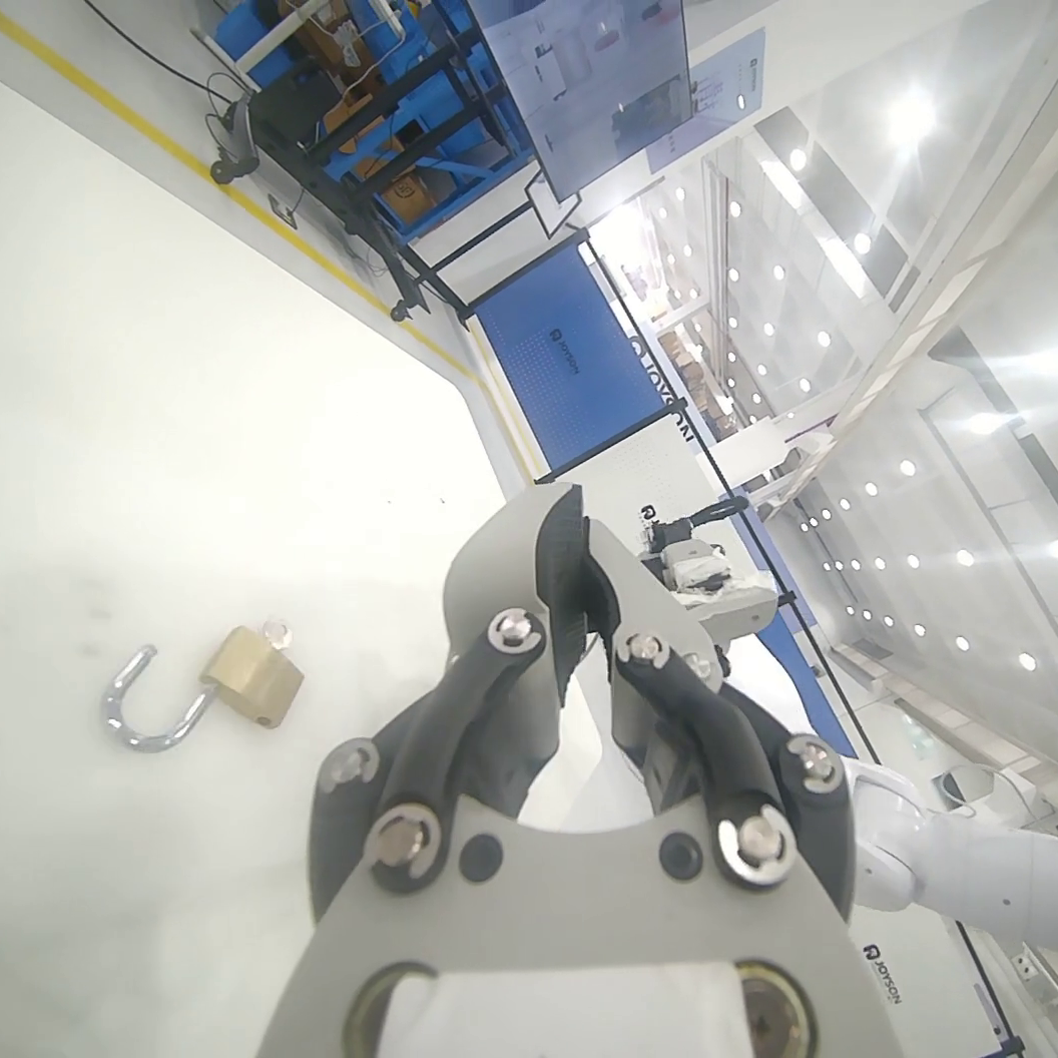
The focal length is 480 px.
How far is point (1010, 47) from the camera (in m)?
3.284
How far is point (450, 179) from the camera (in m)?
2.744
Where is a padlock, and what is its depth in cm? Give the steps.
Location: (250, 673)
Edge pixels: (220, 648), (292, 700)
Size in pixels = √((292 − 220)² + (700 − 648)²) = 89 px
Physical size ≈ 4.7 cm
Depth = focal length × physical size / size in pixels = 480 × 4.7 / 89 = 25.3 cm
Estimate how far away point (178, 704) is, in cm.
20.7
